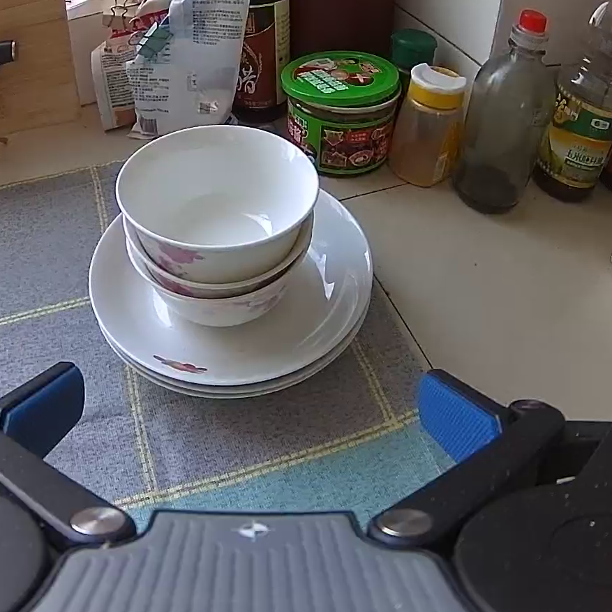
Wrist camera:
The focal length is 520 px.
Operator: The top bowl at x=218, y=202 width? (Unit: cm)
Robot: 10.3cm, roughly.
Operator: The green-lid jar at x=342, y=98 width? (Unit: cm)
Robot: 9.0cm, roughly.
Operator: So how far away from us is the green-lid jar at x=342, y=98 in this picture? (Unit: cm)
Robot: It's 39.2cm away.
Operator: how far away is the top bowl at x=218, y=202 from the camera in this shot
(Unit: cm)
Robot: The top bowl at x=218, y=202 sits about 31.1cm away.
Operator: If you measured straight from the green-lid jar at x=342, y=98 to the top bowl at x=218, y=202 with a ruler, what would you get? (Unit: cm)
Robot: Close to 15.2cm.
